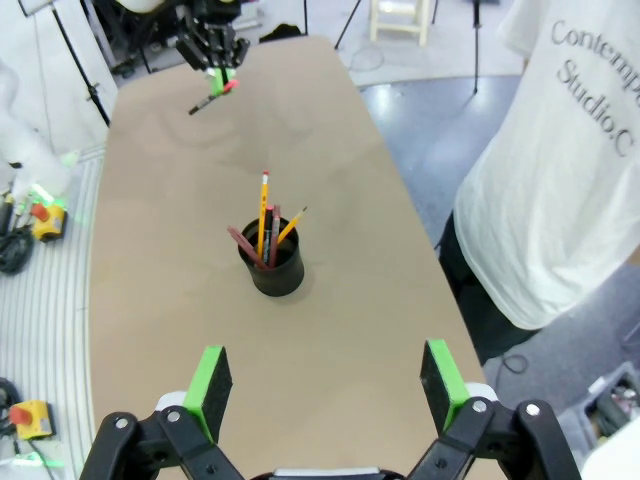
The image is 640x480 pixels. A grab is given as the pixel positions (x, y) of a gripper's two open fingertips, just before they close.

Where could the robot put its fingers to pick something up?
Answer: [[240, 270], [268, 251]]

